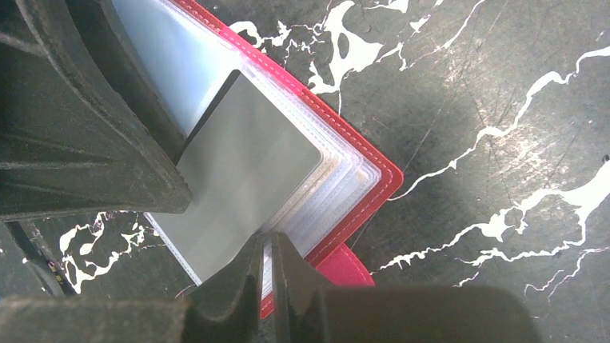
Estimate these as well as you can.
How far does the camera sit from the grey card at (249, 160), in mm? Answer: Roughly 144 mm.
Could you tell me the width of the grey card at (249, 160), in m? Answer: Roughly 0.051 m.
